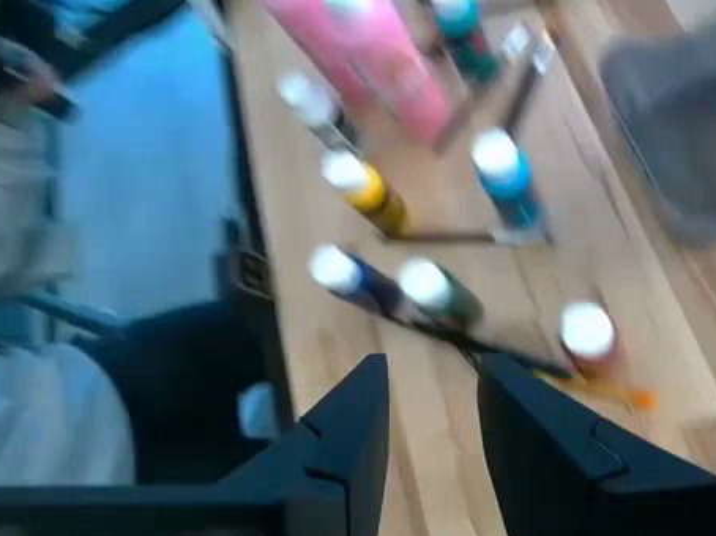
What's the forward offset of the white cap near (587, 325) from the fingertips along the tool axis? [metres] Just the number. 0.158
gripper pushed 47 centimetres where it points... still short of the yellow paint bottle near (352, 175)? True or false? False
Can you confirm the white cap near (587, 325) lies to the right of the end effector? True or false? True
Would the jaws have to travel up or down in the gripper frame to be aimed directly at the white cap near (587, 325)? down
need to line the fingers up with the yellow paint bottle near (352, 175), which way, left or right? left
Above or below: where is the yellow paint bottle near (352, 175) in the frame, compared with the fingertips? Above
